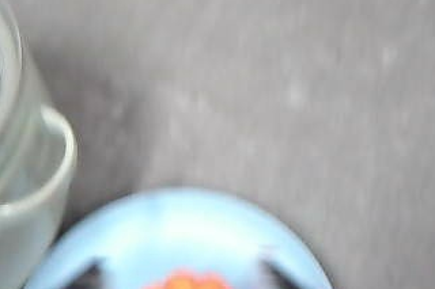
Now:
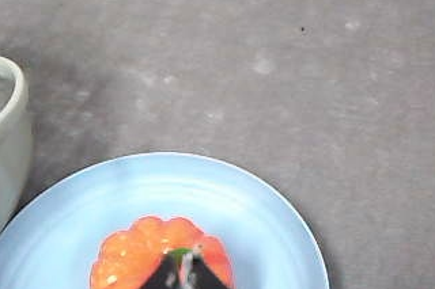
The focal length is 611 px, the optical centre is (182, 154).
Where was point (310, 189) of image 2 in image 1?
[334, 236]
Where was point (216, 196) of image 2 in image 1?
[244, 238]
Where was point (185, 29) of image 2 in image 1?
[220, 44]
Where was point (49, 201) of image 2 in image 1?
[85, 232]
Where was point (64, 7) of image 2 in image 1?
[100, 7]
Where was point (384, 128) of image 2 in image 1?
[410, 176]
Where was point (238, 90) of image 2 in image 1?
[270, 120]
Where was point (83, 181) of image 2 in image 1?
[118, 214]
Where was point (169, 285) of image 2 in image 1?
on the gripper
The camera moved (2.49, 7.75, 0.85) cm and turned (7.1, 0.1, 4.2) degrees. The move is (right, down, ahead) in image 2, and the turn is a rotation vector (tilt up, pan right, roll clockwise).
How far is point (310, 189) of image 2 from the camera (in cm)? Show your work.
Same point in image 1: (334, 236)
Lens distortion: small
Corrected for the turn = (334, 236) rotated by (-7.1, -0.1, -4.2) degrees = (345, 303)
Shift in y = 303 - 189 = 114 px
Pixels from centre = 303 - 154 = 149 px
Depth = (focal length * move down - pixels from centre * move ahead) / shift = (611 * 7.75 - 149 * 0.85) / 114 = (4735.25 - 126.65) / 114 = 4608.6 / 114 = 40.4 cm
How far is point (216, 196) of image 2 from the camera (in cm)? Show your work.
Same point in image 1: (244, 238)
Lens distortion: small
Corrected for the turn = (244, 238) rotated by (-7.1, -0.1, -4.2) degrees = (253, 312)
Shift in y = 312 - 196 = 116 px
Pixels from centre = 312 - 154 = 158 px
Depth = (focal length * move down - pixels from centre * move ahead) / shift = (611 * 7.75 - 158 * 0.85) / 116 = (4735.25 - 134.3) / 116 = 4600.95 / 116 = 39.7 cm
